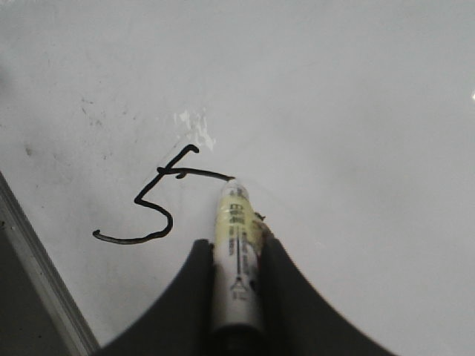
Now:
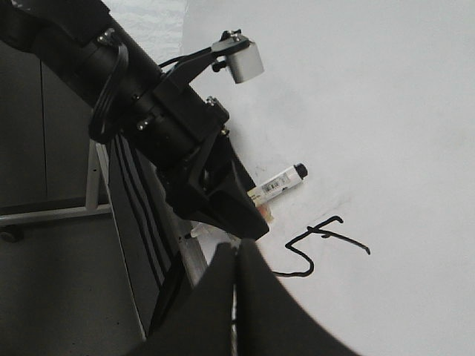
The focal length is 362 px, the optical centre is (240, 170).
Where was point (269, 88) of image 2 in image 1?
out of view
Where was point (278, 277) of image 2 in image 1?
[133, 246]
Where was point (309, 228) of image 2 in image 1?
[160, 170]
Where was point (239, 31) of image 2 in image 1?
moved
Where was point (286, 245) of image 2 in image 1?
[136, 200]
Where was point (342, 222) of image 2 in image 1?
[198, 151]
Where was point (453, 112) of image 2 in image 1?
out of view
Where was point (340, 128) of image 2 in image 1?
[177, 18]
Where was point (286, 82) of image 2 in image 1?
out of view
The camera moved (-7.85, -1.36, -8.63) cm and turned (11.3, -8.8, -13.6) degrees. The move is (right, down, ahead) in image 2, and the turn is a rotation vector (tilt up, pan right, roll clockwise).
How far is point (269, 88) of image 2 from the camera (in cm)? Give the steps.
Match in image 1: out of view, so can't triangulate
Depth by eye ≈ 40.4 cm
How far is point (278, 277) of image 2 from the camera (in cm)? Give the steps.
Match in image 1: (133, 246)
Lens distortion: small
With the camera's turn undone = (133, 246) rotated by (-11.3, 8.8, 13.6) degrees = (163, 298)
Parallax in x = 163 − 278 = -115 px
Pixels from centre = 163 − 240 = -77 px
Depth = (focal length × move right − pixels from centre × move ahead) ÷ parallax = (362 × (-7.85) − (-77) × (-8.63)) ÷ (-115) = (-2841.7 − 664.51) ÷ (-115) = -3506.21 ÷ (-115) = 30.5 cm
